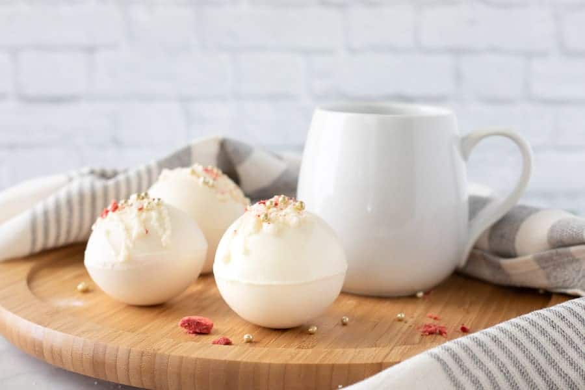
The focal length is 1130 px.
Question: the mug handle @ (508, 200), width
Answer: 36mm

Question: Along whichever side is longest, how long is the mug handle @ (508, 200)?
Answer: 74mm

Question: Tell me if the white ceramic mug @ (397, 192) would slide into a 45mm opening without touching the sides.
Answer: no

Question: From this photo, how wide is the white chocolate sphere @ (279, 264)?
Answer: 61mm

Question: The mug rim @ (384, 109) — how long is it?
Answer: 73mm

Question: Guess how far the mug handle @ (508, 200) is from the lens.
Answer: 595mm

